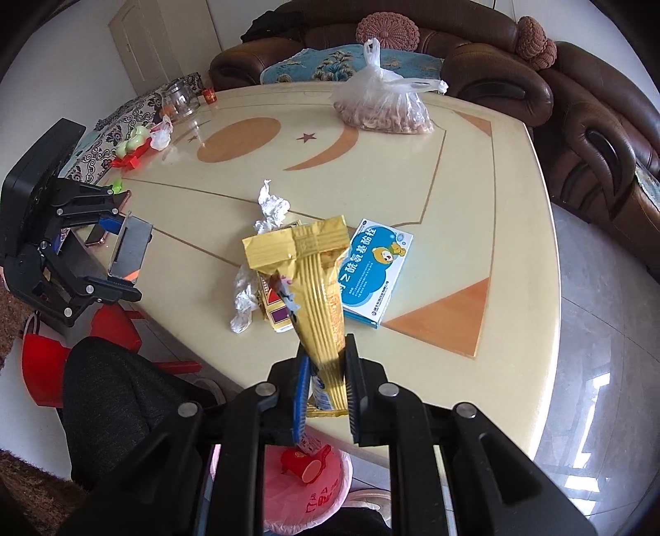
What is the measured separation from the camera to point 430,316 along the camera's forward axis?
0.773 ft

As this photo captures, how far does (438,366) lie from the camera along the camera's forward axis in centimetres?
21.1

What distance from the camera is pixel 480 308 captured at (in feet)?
0.757

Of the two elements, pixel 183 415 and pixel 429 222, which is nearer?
pixel 183 415

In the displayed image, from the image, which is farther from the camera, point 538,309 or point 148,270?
point 148,270

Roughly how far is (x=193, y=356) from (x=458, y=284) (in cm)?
31.1

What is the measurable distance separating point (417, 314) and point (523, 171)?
36.7 cm

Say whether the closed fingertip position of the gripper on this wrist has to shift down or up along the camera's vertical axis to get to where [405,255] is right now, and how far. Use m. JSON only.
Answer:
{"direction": "up", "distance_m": 0.059}

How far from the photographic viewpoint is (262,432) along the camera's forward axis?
0.061 meters

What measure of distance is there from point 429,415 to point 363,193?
0.308m

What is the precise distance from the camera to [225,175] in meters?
0.405

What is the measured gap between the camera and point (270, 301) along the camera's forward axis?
21.9 cm

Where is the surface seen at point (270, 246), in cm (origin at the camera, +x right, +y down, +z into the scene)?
(-2.0, -1.1, 9.0)

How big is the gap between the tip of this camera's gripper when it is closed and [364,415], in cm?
6.2

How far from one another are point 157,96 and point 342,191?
1.894 m

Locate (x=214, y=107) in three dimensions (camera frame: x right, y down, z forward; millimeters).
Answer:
(-380, -578, 657)

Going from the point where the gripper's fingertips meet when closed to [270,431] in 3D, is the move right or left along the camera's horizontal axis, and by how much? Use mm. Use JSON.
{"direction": "left", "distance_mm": 17}

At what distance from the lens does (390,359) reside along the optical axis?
0.221 meters

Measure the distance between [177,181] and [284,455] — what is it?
0.687 m

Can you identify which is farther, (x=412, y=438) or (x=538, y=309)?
(x=538, y=309)

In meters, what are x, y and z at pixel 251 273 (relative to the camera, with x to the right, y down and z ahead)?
(-0.077, -0.004, 0.252)

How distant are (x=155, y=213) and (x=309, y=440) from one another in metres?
0.593

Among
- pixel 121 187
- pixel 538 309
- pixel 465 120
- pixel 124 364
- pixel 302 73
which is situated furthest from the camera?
pixel 302 73

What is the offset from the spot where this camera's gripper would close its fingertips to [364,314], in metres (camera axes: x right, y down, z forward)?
(0.033, -0.004, 0.093)

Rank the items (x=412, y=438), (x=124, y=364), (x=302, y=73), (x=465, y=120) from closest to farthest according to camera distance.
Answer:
(x=412, y=438) → (x=124, y=364) → (x=465, y=120) → (x=302, y=73)

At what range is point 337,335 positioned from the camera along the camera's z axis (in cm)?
10.2

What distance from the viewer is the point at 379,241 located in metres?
0.262
